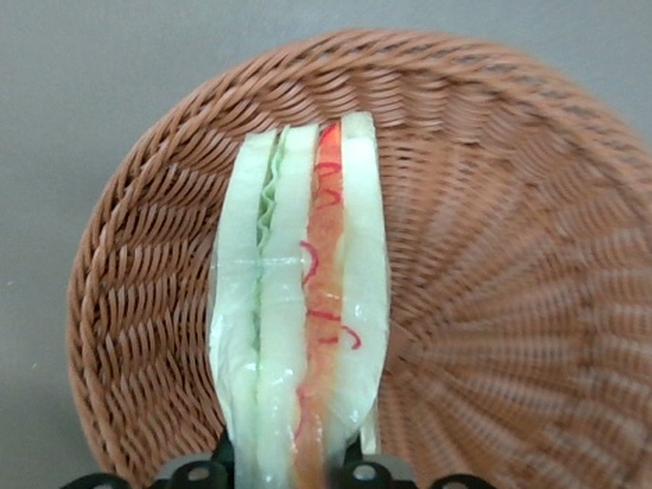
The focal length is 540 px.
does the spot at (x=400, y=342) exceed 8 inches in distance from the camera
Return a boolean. True
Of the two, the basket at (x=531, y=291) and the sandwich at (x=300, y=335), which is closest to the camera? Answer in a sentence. Of the sandwich at (x=300, y=335) and the basket at (x=531, y=291), the one nearer the lens is the sandwich.
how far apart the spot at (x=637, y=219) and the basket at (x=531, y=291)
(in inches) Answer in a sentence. The real-world distance between the spot at (x=637, y=219) and the basket at (x=531, y=291) is approximately 2.5 inches.
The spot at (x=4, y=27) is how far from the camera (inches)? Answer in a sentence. The spot at (x=4, y=27) is at a depth of 11.2 inches.
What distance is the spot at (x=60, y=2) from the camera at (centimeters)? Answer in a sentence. The distance from the camera to the spot at (x=60, y=2) is 28.0 centimeters.
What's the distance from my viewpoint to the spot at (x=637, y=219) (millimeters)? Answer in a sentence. Along the camera's viewing axis, the spot at (x=637, y=219) is 229 millimeters out.
